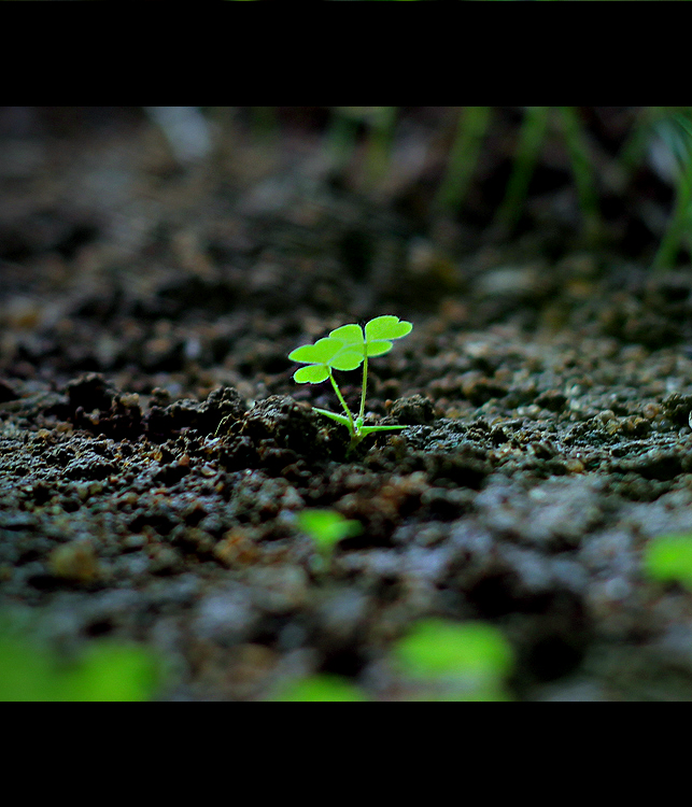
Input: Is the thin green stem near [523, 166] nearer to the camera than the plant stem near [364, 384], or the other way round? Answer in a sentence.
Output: The nearer to the camera, of the plant stem near [364, 384] and the thin green stem near [523, 166], is the plant stem.
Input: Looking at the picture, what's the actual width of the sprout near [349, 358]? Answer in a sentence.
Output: The estimated width of the sprout near [349, 358] is 2.4 cm.
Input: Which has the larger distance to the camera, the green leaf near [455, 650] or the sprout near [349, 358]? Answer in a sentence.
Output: When the green leaf near [455, 650] and the sprout near [349, 358] are compared by camera distance, the farther is the sprout.
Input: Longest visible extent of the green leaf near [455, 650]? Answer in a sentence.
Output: The estimate for the length of the green leaf near [455, 650] is 1.5 cm.
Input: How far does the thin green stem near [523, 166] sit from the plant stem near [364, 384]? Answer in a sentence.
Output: The straight-line distance between the plant stem near [364, 384] and the thin green stem near [523, 166] is 15.0 cm.
